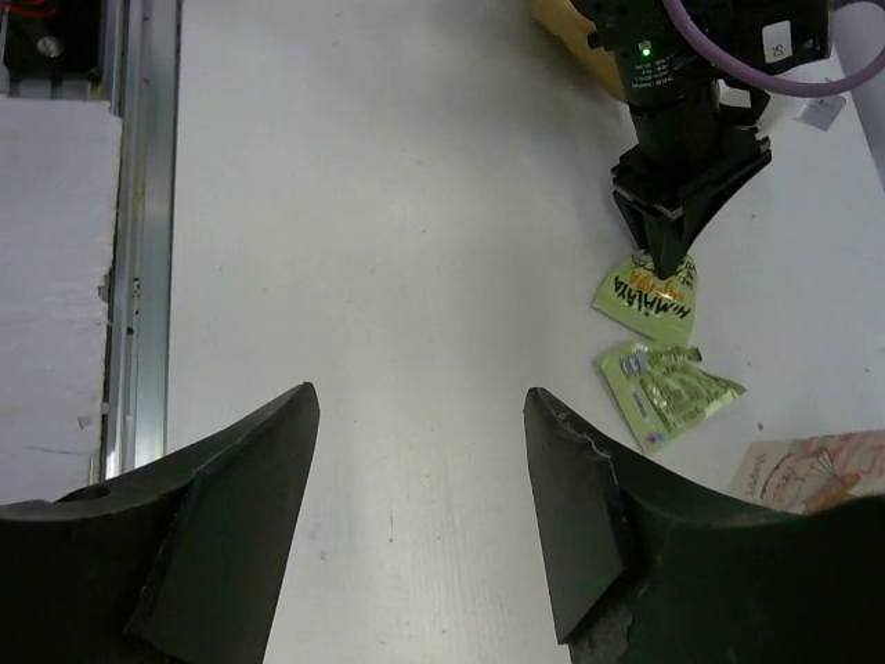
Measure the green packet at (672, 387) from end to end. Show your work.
Physical size ≈ 8.1 cm
Edges: (642, 341), (696, 423)
Apparent size = √((696 - 642)² + (423 - 341)²) = 98 px
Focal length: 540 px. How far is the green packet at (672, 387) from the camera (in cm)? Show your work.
Distance from the camera = focal length × physical size / apparent size = 540 × 8.1 / 98 = 44.6 cm
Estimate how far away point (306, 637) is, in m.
0.365
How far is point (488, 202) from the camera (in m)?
0.483
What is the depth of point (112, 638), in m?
0.064
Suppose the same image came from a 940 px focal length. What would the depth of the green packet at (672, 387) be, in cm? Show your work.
Distance from the camera = focal length × physical size / apparent size = 940 × 8.1 / 98 = 77.7 cm
